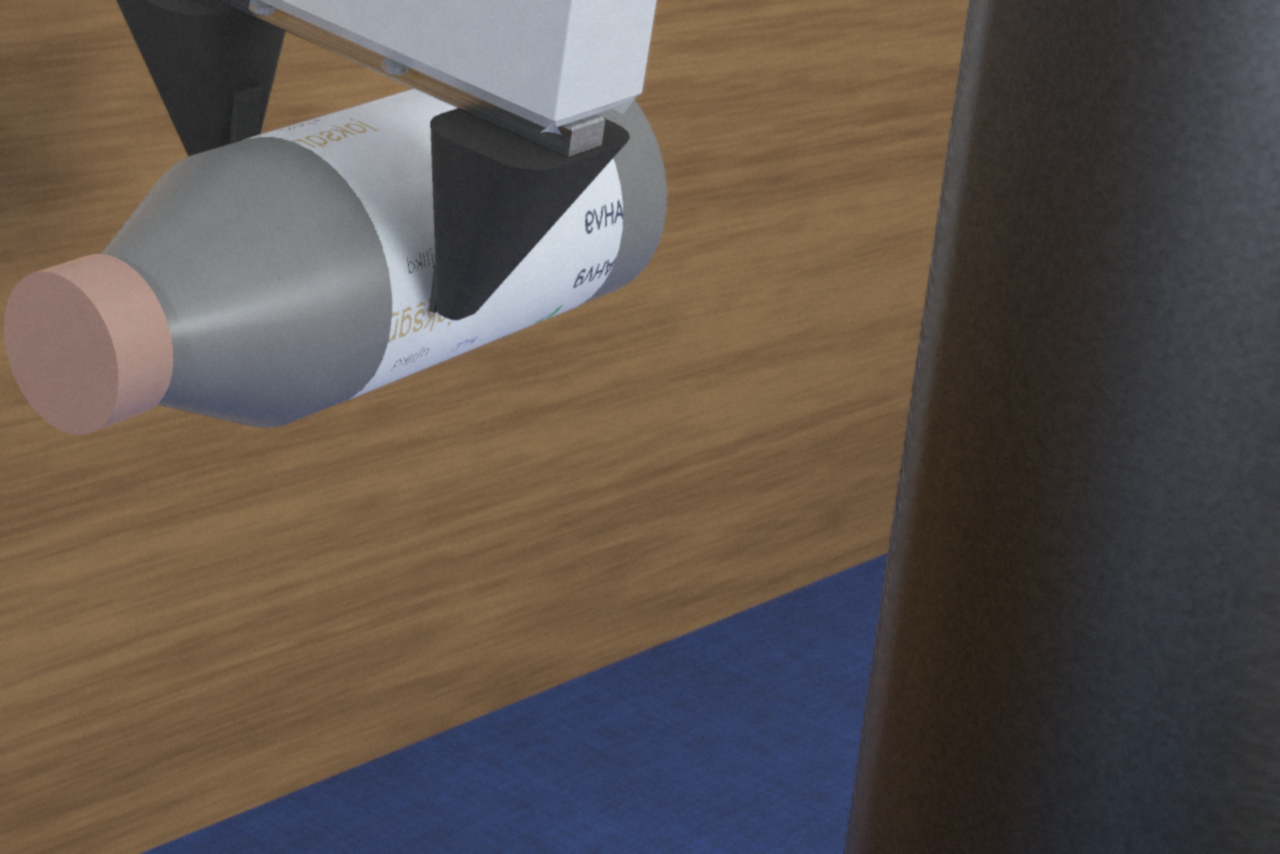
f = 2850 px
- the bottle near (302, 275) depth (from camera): 517 mm
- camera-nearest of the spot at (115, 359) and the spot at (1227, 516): the spot at (1227, 516)
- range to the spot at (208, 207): 517 mm
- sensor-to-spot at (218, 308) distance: 511 mm
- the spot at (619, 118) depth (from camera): 586 mm
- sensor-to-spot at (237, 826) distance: 837 mm
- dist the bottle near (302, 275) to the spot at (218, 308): 17 mm
